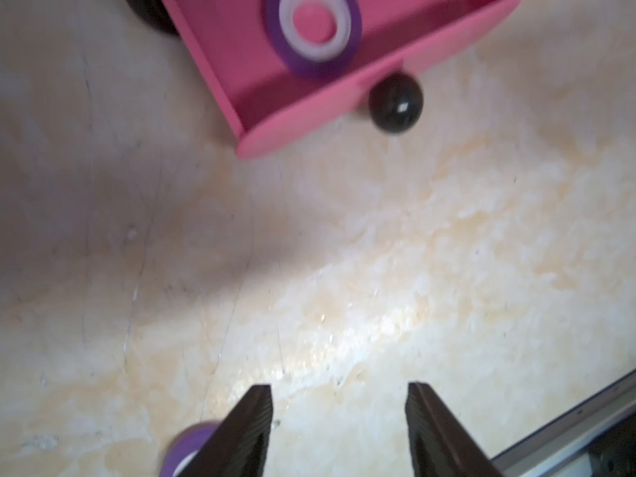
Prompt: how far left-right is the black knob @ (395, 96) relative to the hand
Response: right: 0.031 meters

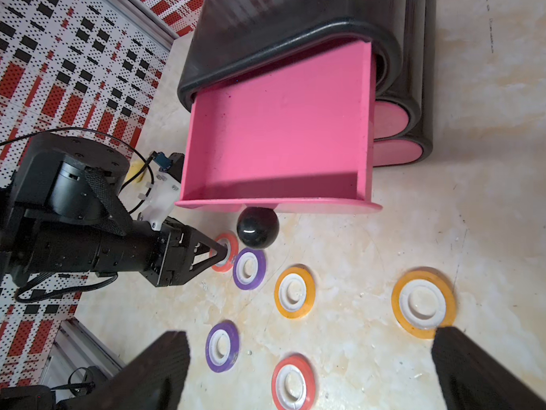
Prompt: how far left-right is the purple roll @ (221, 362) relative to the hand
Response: left: 0.115 meters

